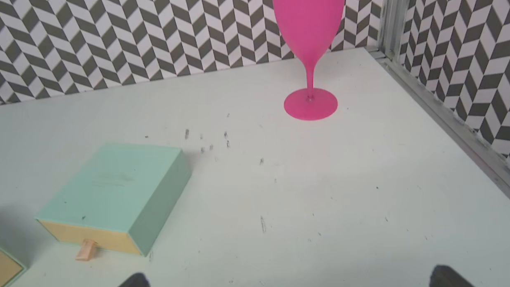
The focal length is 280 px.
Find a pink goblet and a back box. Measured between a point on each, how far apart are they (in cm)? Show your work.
Pink goblet: pixel (308, 13), depth ≈ 29.5 cm
Back box: pixel (119, 185), depth ≈ 26.8 cm
Difference in the image plane ≈ 24.9 cm
Depth difference = 29.5 − 26.8 = 2.7 cm
Straight-line distance = √(difference in the image plane² + depth difference²) = √(24.9² + 2.7²) = 25.0 cm
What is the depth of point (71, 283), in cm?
23.7
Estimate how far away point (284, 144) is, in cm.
34.9
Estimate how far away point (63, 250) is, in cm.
26.0
